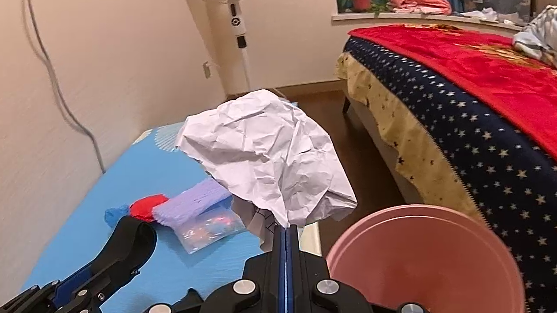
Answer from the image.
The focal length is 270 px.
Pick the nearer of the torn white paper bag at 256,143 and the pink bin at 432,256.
The torn white paper bag is the nearer one.
